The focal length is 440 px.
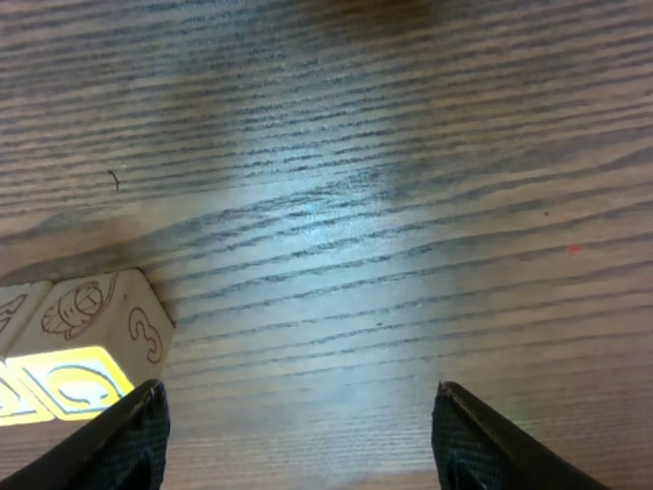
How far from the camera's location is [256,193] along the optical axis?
11.6 cm

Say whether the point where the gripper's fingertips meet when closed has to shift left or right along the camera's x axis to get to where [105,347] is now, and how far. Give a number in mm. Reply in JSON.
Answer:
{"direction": "left", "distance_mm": 50}

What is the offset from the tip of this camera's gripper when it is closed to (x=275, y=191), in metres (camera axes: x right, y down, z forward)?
(-0.007, -0.049, 0.021)

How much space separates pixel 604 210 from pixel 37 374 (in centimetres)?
15.9

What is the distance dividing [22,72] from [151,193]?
3.9cm

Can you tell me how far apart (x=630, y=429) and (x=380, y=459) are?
10.4cm

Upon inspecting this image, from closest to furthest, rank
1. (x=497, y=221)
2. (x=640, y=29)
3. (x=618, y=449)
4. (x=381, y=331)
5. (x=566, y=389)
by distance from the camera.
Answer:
(x=640, y=29), (x=497, y=221), (x=381, y=331), (x=566, y=389), (x=618, y=449)

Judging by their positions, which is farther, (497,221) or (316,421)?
(316,421)

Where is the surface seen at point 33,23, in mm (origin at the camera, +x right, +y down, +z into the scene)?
(-63, -47, 89)

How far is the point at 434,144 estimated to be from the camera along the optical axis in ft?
0.359

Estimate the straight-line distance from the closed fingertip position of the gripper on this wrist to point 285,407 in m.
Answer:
0.087

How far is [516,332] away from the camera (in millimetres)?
152

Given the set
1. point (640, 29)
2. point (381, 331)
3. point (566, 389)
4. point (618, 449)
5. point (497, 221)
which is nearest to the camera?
point (640, 29)

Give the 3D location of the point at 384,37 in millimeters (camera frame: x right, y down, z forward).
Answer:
(12, -44, 94)

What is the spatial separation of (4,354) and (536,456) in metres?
0.123

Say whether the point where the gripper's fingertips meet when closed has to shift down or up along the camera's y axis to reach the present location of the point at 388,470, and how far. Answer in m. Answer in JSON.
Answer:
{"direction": "down", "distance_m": 0.070}

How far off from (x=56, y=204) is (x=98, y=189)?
14mm

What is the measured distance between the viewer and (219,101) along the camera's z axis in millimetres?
101

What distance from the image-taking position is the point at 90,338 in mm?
110

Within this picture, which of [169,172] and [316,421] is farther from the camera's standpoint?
[316,421]

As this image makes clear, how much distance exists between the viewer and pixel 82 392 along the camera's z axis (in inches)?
4.64

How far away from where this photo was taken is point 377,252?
0.129 metres

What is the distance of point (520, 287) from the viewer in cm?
13.9

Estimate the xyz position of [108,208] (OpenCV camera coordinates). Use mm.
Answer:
(-60, -10, 118)

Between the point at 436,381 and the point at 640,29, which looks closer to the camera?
the point at 640,29

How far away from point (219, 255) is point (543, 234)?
0.092m

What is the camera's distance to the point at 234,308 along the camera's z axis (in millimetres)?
142
